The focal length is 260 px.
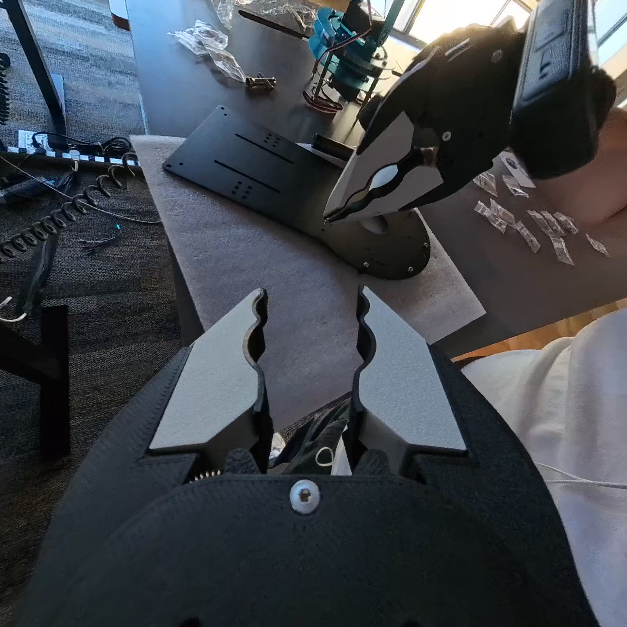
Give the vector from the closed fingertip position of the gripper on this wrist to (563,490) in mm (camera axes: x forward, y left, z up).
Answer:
(2, -147, -119)

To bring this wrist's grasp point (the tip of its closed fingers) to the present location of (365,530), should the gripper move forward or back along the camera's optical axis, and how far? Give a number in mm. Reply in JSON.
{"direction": "back", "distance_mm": 107}

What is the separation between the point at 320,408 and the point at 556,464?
0.503ft

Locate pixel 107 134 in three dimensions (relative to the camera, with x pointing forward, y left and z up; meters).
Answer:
(1.468, 1.149, 0.999)

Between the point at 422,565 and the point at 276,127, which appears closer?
the point at 422,565

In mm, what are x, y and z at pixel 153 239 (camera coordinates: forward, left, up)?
(1321, 803, 371)

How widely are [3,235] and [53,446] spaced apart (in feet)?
2.944

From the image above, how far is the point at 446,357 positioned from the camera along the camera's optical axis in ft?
0.288

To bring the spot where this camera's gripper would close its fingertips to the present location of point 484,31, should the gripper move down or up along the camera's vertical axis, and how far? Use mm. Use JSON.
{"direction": "up", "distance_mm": 145}

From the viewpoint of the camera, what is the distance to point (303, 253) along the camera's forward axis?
25.2cm

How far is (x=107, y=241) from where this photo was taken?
1.230 meters

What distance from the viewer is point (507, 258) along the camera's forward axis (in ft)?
1.347

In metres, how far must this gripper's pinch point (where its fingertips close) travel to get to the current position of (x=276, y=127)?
0.280

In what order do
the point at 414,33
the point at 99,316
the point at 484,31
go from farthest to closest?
the point at 414,33 → the point at 99,316 → the point at 484,31

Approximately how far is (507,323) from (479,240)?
0.138m

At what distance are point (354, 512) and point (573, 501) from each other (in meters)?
0.185

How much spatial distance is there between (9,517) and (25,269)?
2.850 ft

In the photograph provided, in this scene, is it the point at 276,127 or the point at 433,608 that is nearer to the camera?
the point at 433,608

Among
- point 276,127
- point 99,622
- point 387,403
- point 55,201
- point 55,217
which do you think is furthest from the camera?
point 55,201

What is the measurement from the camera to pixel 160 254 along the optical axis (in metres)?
1.299

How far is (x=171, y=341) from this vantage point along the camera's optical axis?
1.153 metres

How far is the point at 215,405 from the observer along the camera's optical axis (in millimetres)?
72

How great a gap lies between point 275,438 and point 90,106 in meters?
2.143

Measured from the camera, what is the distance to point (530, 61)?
121 millimetres

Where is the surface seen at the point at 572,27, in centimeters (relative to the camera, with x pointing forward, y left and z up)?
(11.3, -11.2, 12.3)

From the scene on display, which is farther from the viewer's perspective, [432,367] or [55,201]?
[55,201]

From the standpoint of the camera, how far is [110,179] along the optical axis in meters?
0.614
